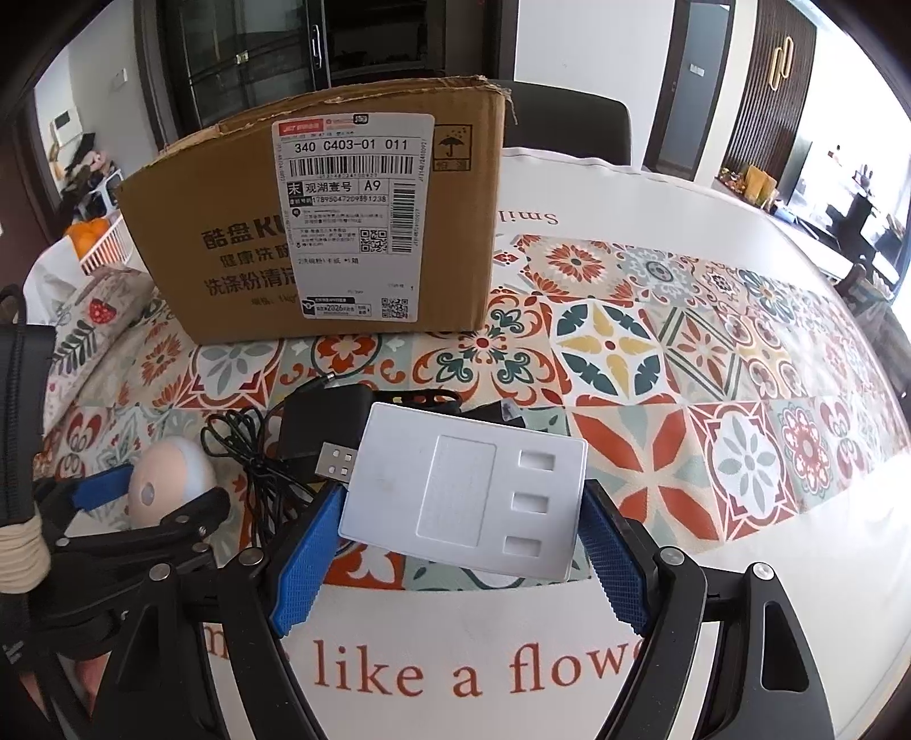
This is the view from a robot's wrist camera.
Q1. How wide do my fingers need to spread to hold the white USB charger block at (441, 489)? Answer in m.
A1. About 0.047 metres, judging by the image.

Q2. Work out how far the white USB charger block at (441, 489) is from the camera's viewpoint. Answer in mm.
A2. Roughly 107 millimetres.

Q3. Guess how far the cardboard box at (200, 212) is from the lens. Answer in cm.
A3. Roughly 13.4 centimetres from the viewpoint.

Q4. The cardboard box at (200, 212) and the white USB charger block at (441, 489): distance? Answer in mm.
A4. Around 190 millimetres.

